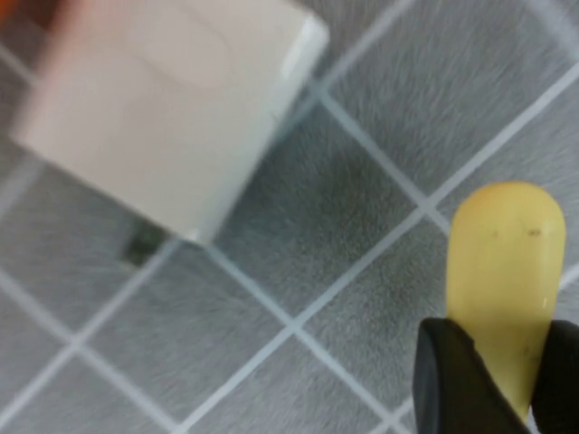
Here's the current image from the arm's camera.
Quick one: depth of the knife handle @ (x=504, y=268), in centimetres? 10.6 cm
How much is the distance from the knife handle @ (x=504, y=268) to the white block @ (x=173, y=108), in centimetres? 7.4 cm
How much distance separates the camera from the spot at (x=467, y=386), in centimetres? 8.5 cm
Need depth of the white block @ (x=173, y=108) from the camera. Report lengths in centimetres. 11.4 cm
